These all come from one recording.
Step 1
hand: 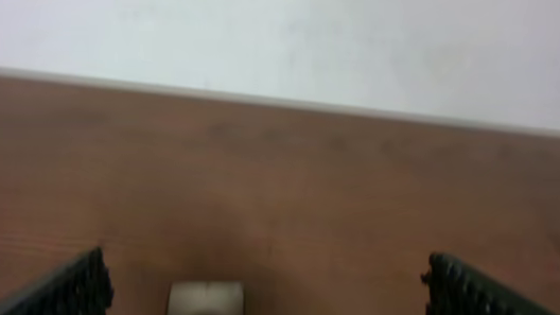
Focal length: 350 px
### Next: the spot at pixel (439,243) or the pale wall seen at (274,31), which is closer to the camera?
The spot at pixel (439,243)

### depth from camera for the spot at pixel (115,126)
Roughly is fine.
About 21 inches

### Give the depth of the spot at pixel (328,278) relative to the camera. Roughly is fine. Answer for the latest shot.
About 16 inches

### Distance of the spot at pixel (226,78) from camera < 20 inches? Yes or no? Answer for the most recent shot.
No

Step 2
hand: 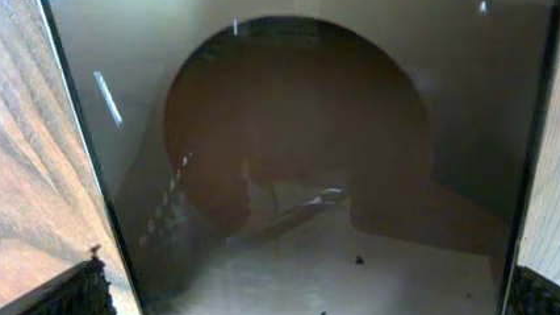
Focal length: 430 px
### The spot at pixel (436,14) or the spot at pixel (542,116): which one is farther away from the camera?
The spot at pixel (542,116)

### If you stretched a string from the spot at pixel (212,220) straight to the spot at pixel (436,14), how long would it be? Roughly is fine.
About 7 inches

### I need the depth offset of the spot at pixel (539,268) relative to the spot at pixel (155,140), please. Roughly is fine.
About 13 inches

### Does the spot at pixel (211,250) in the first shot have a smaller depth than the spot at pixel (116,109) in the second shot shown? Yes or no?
No

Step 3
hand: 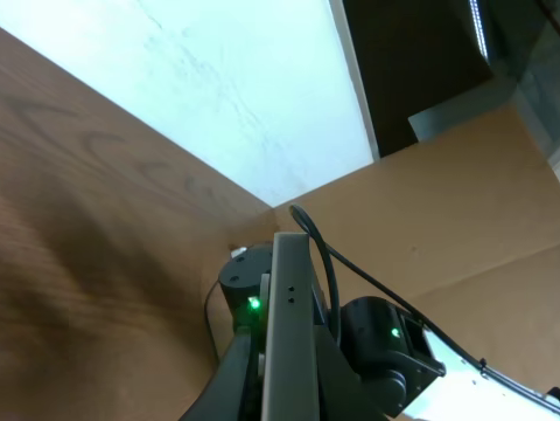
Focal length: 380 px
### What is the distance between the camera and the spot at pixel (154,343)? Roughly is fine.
About 18 inches

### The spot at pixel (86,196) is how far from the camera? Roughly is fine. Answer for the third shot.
About 18 inches

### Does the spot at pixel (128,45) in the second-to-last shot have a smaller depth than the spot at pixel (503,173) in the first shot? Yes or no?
Yes

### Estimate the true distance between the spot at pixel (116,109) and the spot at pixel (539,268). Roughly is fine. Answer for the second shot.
About 22 inches

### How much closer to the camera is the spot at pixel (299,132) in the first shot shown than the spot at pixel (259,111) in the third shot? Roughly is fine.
6 inches

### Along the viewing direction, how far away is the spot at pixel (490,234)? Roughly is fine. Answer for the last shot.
About 38 inches

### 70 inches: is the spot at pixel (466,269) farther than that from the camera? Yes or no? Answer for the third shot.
No

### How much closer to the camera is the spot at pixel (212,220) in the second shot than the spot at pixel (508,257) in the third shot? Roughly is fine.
26 inches

